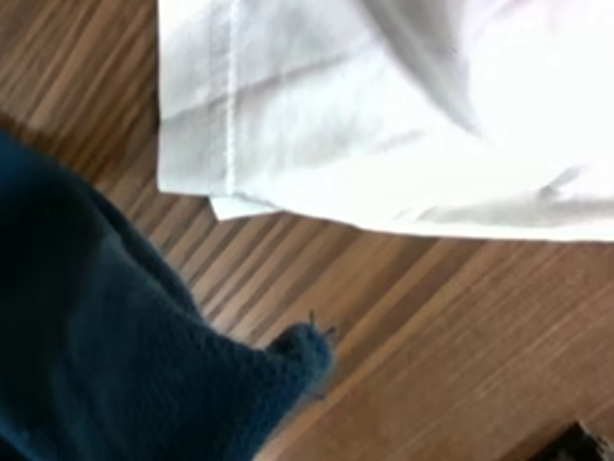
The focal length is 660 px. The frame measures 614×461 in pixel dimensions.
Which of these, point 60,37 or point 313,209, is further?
point 313,209

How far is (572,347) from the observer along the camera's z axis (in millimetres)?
253

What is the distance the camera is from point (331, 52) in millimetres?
183

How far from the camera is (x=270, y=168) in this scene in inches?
7.64

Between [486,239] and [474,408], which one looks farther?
[474,408]

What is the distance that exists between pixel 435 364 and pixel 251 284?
75mm

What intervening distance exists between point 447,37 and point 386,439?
15.7 centimetres

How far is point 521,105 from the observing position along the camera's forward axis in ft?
0.627

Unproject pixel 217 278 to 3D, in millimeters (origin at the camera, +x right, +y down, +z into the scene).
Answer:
(-31, 16, 222)

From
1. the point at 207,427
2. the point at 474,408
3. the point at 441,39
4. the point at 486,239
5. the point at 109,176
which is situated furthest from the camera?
the point at 474,408

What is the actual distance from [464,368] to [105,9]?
0.174 metres

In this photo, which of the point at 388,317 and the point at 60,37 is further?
the point at 388,317

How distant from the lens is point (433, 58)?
7.20 inches

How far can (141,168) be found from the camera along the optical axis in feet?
0.661

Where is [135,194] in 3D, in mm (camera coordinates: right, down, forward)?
(-54, -11, 205)

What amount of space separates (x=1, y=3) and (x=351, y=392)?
17.8 cm

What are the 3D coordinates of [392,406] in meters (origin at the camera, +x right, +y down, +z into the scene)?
(0.031, 0.067, 0.257)

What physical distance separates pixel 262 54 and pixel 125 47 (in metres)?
0.039

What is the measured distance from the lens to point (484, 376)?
0.255 m

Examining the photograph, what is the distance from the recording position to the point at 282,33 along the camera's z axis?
179 mm

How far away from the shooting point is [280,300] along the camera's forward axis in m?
0.229

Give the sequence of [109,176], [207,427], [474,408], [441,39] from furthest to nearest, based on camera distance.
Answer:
[474,408] → [109,176] → [441,39] → [207,427]

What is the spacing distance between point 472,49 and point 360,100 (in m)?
0.031
